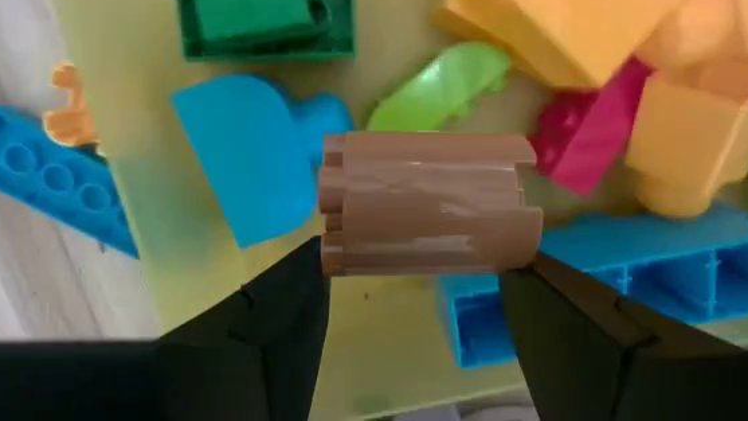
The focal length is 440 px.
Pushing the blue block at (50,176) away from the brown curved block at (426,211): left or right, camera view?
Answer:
left
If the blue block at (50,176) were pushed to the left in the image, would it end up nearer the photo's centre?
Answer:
no
